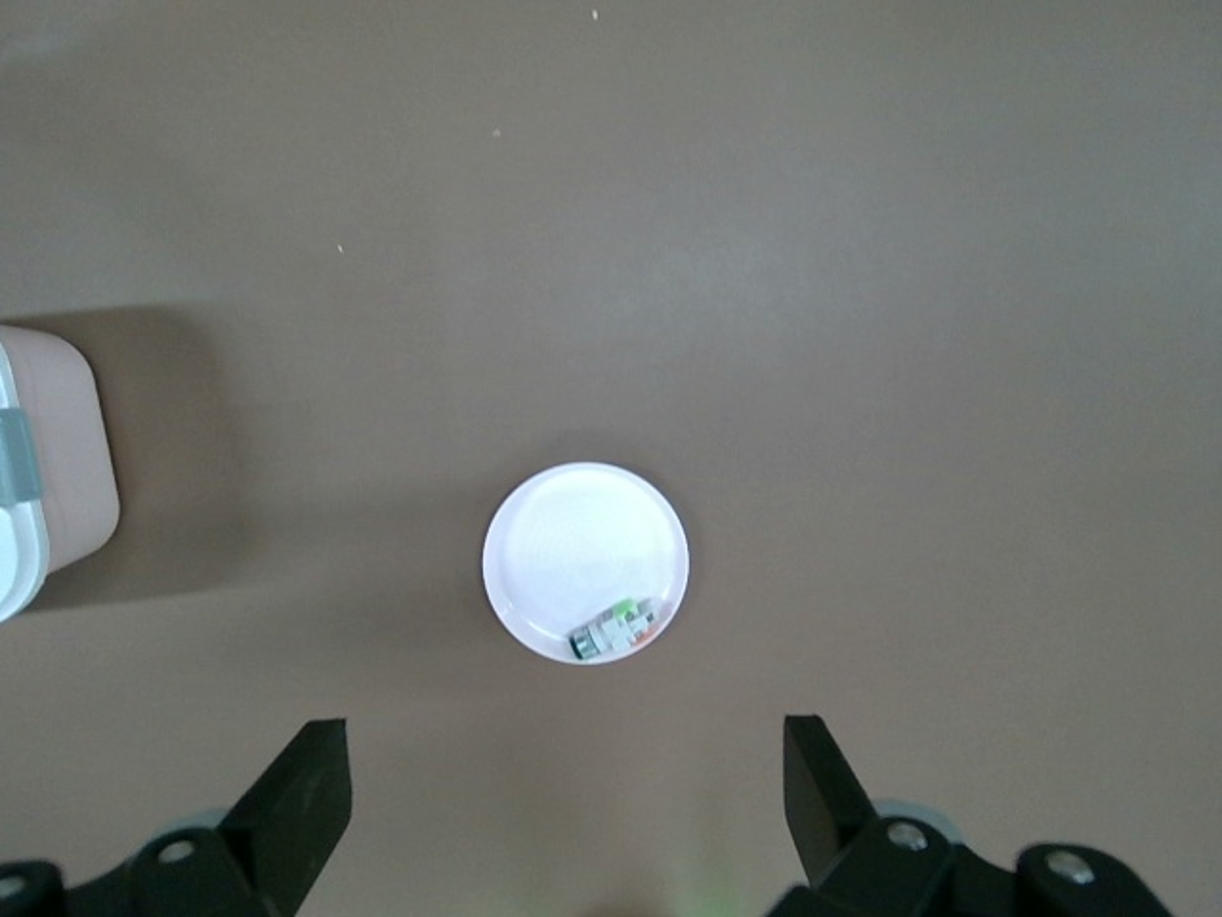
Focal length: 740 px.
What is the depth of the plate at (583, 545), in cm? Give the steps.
Actual size ≈ 18.4 cm
Edge pixels: (484, 563), (688, 563)
Size in the image = 688 − 484 = 204 px
Depth = focal length × actual size / size in the image = 740 × 18.4 / 204 = 66.7 cm
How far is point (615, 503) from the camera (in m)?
0.667
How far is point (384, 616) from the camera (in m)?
0.679
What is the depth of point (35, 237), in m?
0.626
